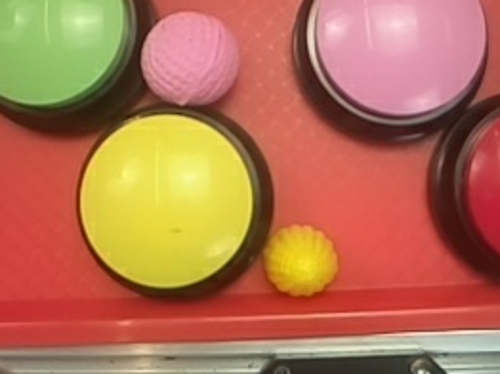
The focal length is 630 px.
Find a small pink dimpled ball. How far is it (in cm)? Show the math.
Location: (189, 58)
Edge pixels: (142, 59), (239, 59)
Span in the image = 239 − 142 = 97 px
True span ≈ 4.0 cm
Depth = focal length × true span / span in the image = 630 × 4.0 / 97 = 26.0 cm
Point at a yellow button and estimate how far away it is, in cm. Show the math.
Location: (168, 197)
Edge pixels: (166, 113), (166, 289)
Span in the image = 289 − 113 = 176 px
True span ≈ 7.2 cm
Depth = focal length × true span / span in the image = 630 × 7.2 / 176 = 25.8 cm
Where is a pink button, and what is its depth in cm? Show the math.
Location: (397, 35)
Edge pixels: (310, 60), (484, 17)
Span in the image = √((484 − 310)² + (60 − 17)²) = 179 px
True span ≈ 7.5 cm
Depth = focal length × true span / span in the image = 630 × 7.5 / 179 = 26.4 cm
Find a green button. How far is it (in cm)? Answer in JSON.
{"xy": [50, 25], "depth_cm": 25.6}
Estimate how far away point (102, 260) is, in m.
0.260
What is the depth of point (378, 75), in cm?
26.3
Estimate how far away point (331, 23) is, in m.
0.264
